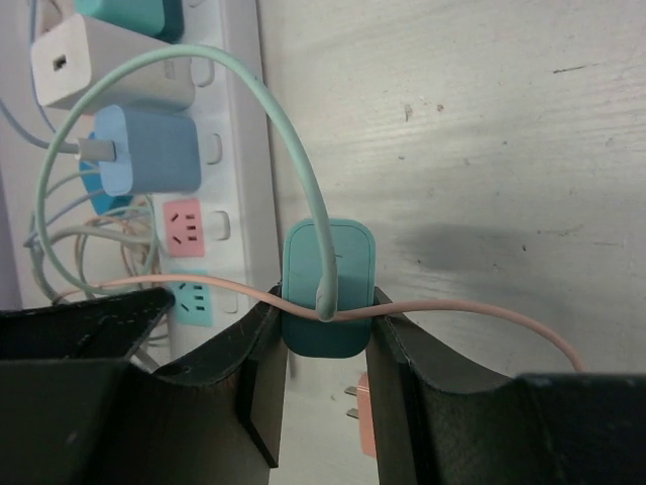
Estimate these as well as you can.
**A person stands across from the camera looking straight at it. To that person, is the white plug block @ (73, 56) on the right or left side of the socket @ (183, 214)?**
right

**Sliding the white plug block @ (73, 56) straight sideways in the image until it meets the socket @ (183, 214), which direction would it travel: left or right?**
right

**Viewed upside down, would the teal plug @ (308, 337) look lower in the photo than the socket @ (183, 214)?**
no

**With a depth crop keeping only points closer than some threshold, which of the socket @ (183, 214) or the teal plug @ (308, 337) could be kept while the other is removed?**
the teal plug

